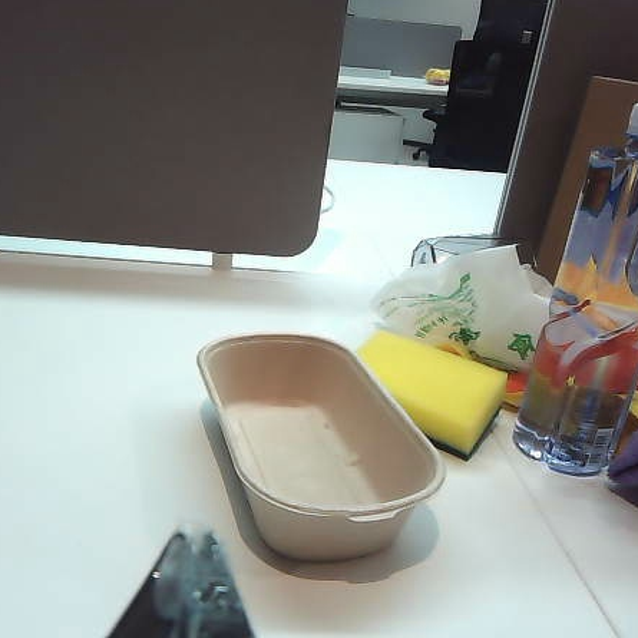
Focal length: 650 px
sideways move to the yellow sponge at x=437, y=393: right 13.1 centimetres
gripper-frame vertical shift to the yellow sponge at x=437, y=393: down 21.0 centimetres
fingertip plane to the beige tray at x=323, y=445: 25.2 centimetres
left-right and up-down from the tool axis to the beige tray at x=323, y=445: right 5.2 centimetres, down 22.9 centimetres
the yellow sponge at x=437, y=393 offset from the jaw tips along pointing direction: 28.4 centimetres
